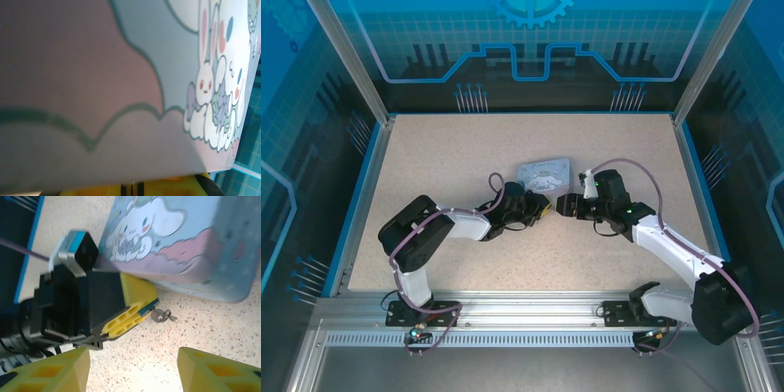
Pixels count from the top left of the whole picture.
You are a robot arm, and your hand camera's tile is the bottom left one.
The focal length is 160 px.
Query: Note to self: check how much farther the point at x=114, y=275 is from the camera than the tin at x=183, y=249.
1) 55 millimetres
2) 113 millimetres
Result: 1) 55 millimetres
Query: Between the padlock at x=157, y=315 and the point at x=91, y=252, which is further from where the shot was taken?
1) the point at x=91, y=252
2) the padlock at x=157, y=315
Result: 1) the point at x=91, y=252
Query: For my depth test, please say which of the point at x=23, y=209 and the point at x=174, y=321 is the farther object.
1) the point at x=23, y=209
2) the point at x=174, y=321
Result: 1) the point at x=23, y=209
